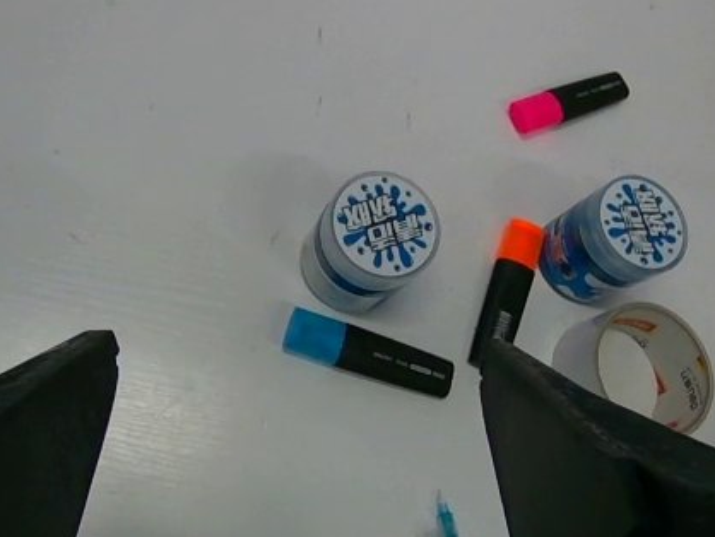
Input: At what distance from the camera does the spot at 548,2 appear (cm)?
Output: 54.5 centimeters
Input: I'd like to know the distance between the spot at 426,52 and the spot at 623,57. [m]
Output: 0.172 meters
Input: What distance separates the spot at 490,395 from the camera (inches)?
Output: 5.5 inches
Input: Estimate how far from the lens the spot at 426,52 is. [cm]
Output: 49.5 centimeters
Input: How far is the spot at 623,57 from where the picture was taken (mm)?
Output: 549 millimeters
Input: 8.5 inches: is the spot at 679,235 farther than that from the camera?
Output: Yes
